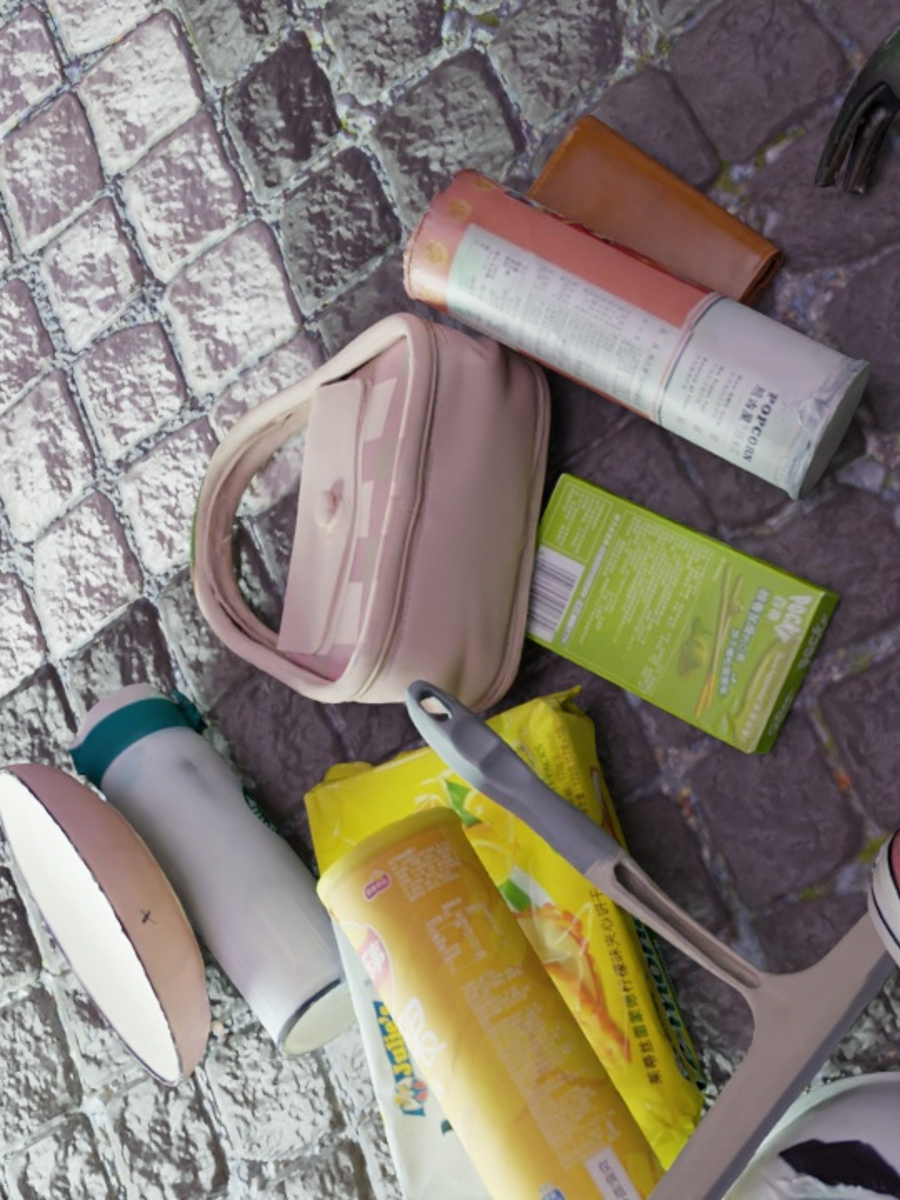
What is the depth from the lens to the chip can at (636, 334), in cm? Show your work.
Opposite edges: (418, 222), (845, 434)
Real size across the view ~ 22.3 cm
Apparent size = sqrt((845 - 418)**2 + (434 - 222)**2) = 477 px
Focal length ~ 1530 px
Distance from the camera = focal length * real size / apparent size = 1530 * 22.3 / 477 = 71.5 cm
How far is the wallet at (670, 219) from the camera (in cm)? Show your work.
Opposite edges: (554, 150), (765, 290)
Real size across the view ~ 12.8 cm
Apparent size = sqrt((765 - 554)**2 + (290 - 150)**2) = 253 px
Distance from the camera = focal length * real size / apparent size = 1530 * 12.8 / 253 = 77.4 cm
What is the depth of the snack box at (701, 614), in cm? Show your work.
Opposite edges: (536, 558), (804, 679)
Real size across the view ~ 14.4 cm
Apparent size = sqrt((804 - 536)**2 + (679 - 558)**2) = 294 px
Distance from the camera = focal length * real size / apparent size = 1530 * 14.4 / 294 = 74.9 cm
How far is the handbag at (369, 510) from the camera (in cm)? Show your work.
Opposite edges: (382, 318), (382, 705)
Real size across the view ~ 20.3 cm
Apparent size = 705 - 318 = 387 px
Distance from the camera = focal length * real size / apparent size = 1530 * 20.3 / 387 = 80.3 cm
